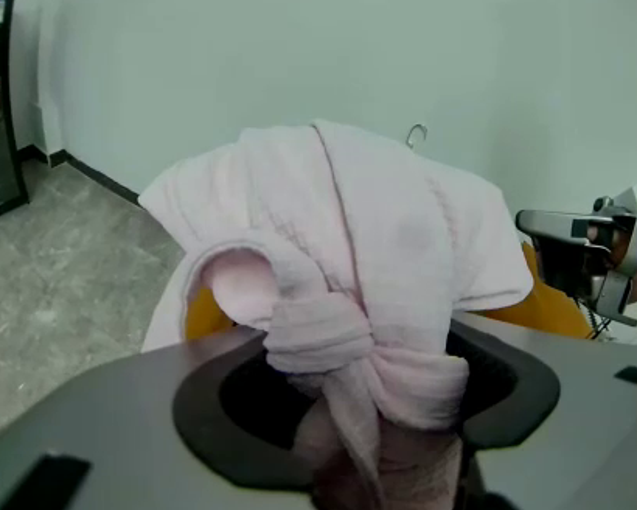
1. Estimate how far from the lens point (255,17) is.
20.0 inches
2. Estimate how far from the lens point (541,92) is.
17.1 inches
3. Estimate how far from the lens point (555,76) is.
15.0 inches
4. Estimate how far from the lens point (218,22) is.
20.9 inches
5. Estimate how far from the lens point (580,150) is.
19.6 inches
